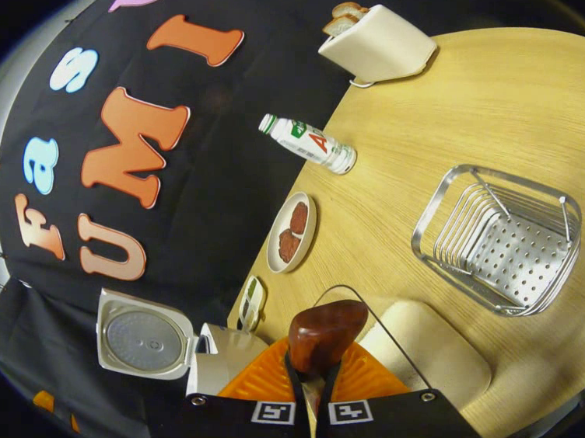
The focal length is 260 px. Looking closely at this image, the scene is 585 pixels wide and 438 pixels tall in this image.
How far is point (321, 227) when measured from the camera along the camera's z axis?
0.469 metres

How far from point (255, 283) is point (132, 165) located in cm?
54.4

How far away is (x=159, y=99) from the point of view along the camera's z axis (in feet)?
1.831

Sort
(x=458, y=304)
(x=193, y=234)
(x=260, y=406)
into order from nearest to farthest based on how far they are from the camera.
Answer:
1. (x=260, y=406)
2. (x=458, y=304)
3. (x=193, y=234)

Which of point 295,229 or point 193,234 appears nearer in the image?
point 295,229

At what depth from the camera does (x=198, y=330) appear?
1042mm

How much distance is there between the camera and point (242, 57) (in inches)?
21.63

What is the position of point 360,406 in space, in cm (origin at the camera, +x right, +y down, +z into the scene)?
(2.1, 7.1, 5.8)

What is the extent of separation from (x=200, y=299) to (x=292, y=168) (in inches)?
27.62

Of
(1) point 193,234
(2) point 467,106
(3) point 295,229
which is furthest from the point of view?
(1) point 193,234

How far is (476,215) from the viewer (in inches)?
7.51

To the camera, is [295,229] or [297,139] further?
[295,229]

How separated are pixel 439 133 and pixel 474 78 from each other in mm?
117

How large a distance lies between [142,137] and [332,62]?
1.980 feet

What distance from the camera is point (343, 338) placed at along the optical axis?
0.087 metres

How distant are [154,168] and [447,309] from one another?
0.771 meters

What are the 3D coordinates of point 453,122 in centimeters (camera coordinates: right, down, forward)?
(20.0, -14.2, 24.7)

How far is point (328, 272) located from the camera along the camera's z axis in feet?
1.309

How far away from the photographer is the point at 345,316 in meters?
0.090

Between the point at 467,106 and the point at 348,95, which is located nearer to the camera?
the point at 467,106

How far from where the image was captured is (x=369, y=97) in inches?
18.30

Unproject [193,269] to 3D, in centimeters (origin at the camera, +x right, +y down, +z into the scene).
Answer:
(-36.9, 20.7, 85.9)

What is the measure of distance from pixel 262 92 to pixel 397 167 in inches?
19.20
